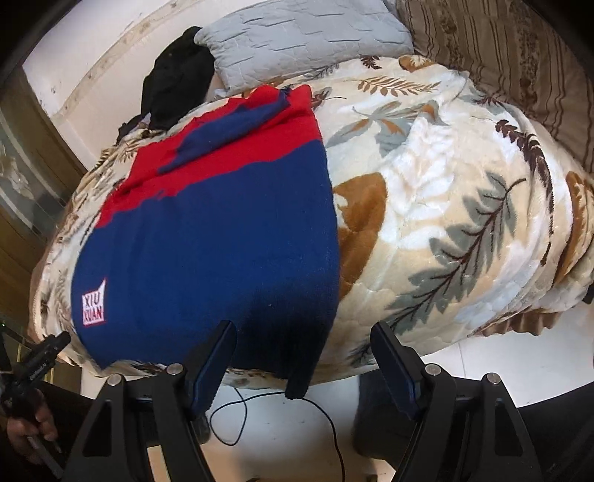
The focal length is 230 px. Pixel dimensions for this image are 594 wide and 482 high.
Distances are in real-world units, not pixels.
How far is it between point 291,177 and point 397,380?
0.543ft

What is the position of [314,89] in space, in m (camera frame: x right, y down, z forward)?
(0.027, -0.339, 0.357)

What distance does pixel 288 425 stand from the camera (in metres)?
0.413

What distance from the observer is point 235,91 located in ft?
1.484

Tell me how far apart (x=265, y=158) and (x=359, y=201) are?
0.119m

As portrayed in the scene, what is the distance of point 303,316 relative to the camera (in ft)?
0.452

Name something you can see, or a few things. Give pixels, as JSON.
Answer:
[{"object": "black cable", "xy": [315, 405]}, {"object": "striped brown cover", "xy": [501, 56]}]

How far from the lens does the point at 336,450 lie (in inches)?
14.29

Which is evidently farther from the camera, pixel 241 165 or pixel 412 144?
pixel 241 165

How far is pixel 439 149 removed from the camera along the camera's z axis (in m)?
0.161

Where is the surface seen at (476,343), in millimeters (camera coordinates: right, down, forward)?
(433, 204, 413)

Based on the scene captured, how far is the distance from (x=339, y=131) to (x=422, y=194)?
131mm

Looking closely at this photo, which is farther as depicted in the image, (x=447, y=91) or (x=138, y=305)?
(x=447, y=91)

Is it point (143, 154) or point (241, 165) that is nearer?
point (241, 165)

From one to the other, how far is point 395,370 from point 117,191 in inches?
19.18

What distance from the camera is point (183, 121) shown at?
508 mm

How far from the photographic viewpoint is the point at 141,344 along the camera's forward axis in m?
0.165

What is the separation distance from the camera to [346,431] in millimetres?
384
